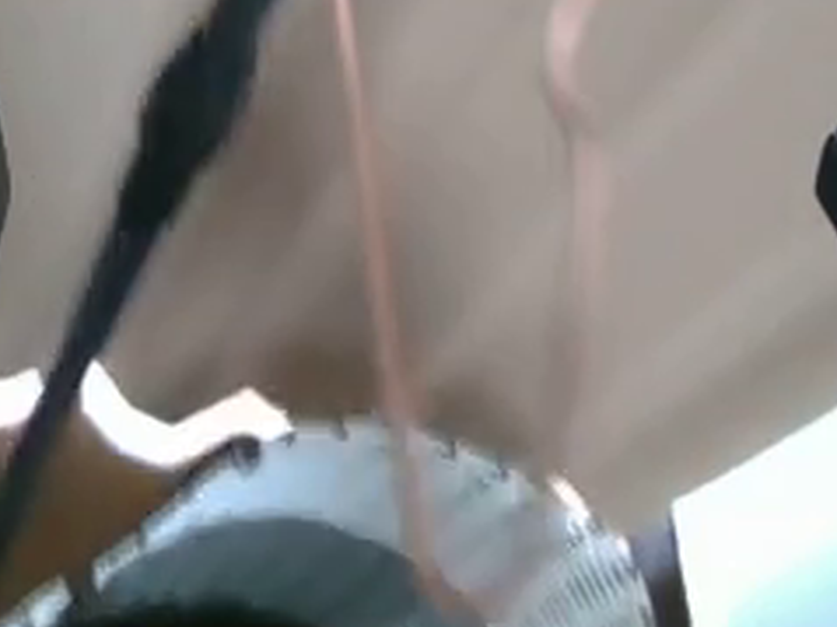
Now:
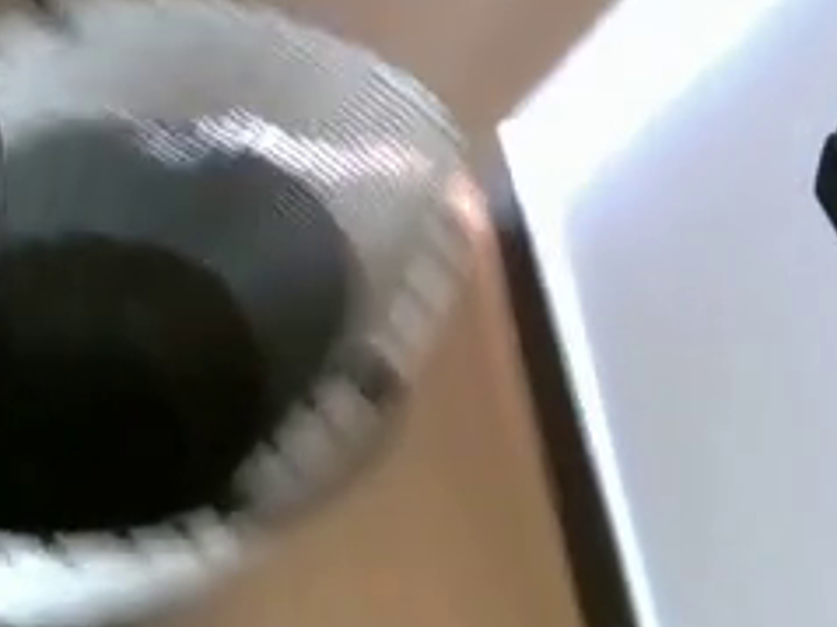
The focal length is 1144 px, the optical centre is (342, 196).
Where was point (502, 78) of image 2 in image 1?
[676, 449]
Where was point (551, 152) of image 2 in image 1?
[722, 544]
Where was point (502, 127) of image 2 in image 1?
[669, 497]
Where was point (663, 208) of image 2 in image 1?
out of view
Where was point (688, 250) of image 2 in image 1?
out of view
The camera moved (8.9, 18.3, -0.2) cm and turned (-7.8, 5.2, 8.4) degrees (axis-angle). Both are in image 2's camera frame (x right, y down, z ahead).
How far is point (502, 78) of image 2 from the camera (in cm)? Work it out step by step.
In image 1: (676, 449)
Lens distortion: small
Without the rotation = (676, 449) rotated by (7.8, -5.2, -8.4) degrees = (582, 244)
Shift in y = 244 - 78 = 166 px
Pixels from centre = 244 - 196 = 48 px
Depth = (focal length * move down - pixels from centre * move ahead) / shift = (1144 * 18.3 - 48 * (-0.2)) / 166 = (20935.2 - (-9.6)) / 166 = 20944.8 / 166 = 126.2 cm
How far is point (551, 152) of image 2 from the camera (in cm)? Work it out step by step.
In image 1: (722, 544)
Lens distortion: small
Without the rotation = (722, 544) rotated by (7.8, -5.2, -8.4) degrees = (634, 325)
Shift in y = 325 - 152 = 173 px
Pixels from centre = 325 - 196 = 129 px
Depth = (focal length * move down - pixels from centre * move ahead) / shift = (1144 * 18.3 - 129 * (-0.2)) / 173 = (20935.2 - (-25.8)) / 173 = 20961 / 173 = 121.2 cm
